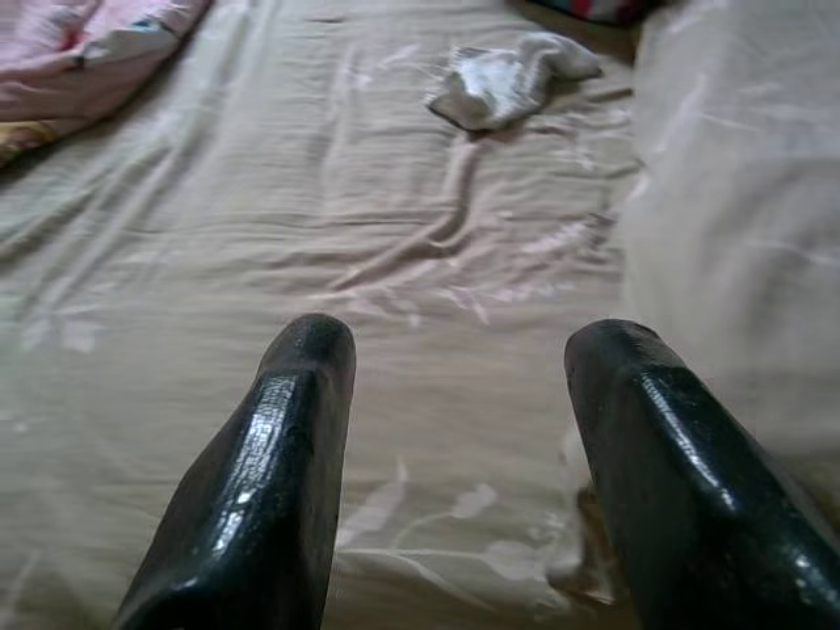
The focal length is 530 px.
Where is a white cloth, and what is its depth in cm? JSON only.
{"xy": [505, 82], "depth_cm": 62.7}
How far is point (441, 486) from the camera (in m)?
0.354
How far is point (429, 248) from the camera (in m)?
0.503
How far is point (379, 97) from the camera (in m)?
0.666
